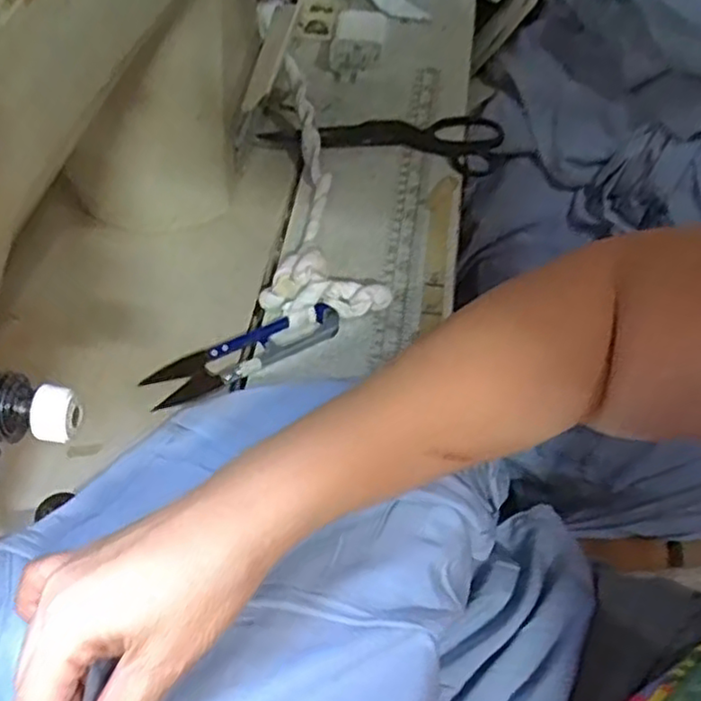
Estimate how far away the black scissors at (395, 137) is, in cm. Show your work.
Edge pixels: (256, 137), (504, 137)
Physical size parallel to the image plane ≈ 18.2 cm
Size in the image = 504 - 256 = 248 px
Focal length ≈ 690 px
Depth = focal length * physical size / size in the image = 690 * 18.2 / 248 = 50.6 cm
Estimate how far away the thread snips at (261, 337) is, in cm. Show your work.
Edge pixels: (139, 386), (333, 307)
Physical size parallel to the image plane ≈ 12.1 cm
Size in the image = sqrt((333 - 139)^2 + (386 - 307)^2) = 209 px
Depth = focal length * physical size / size in the image = 690 * 12.1 / 209 = 39.9 cm
